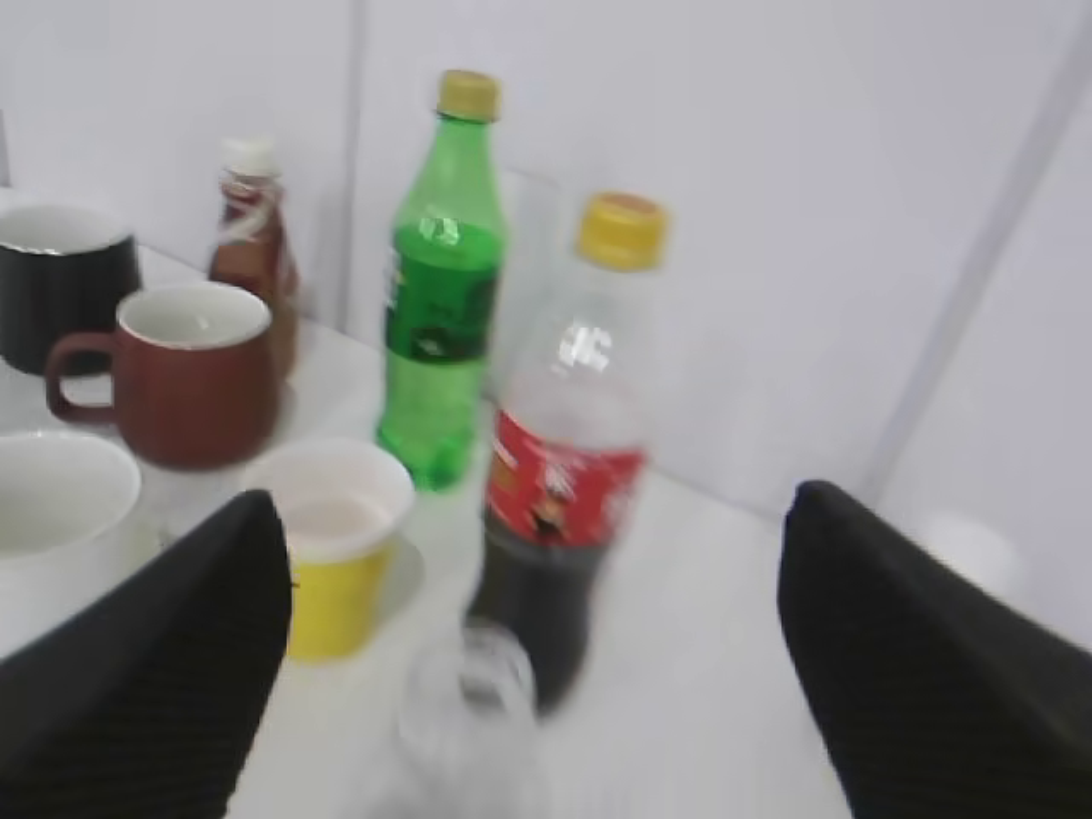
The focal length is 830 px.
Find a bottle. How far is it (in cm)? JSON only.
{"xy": [449, 222], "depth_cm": 41.8}
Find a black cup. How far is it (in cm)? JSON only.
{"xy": [70, 268], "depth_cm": 51.4}
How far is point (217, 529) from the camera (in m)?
0.103
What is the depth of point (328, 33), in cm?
53.8
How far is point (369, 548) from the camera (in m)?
0.349
